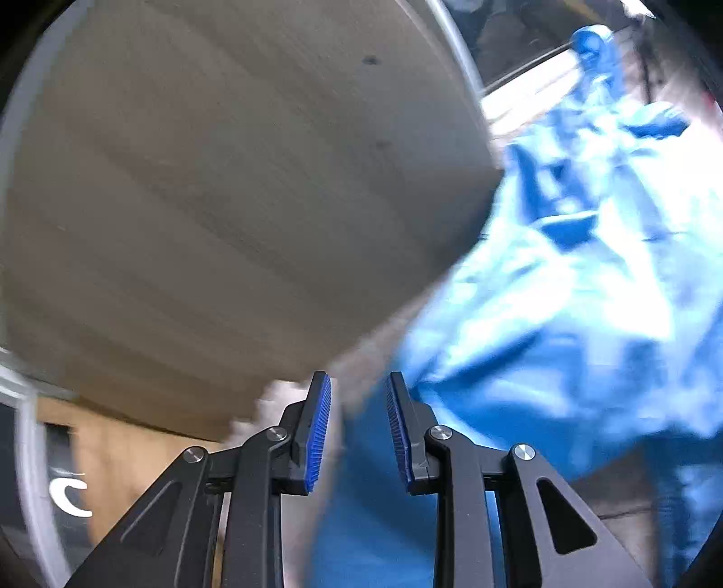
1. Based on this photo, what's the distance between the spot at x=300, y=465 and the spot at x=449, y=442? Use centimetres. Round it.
around 4 cm
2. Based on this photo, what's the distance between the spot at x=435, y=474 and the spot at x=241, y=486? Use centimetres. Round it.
around 5 cm
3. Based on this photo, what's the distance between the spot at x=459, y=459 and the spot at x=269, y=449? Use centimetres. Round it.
around 5 cm
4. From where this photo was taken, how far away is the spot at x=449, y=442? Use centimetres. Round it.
around 7 cm
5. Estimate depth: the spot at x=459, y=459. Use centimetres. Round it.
around 6 cm
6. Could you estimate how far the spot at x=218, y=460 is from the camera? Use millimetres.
around 65 mm
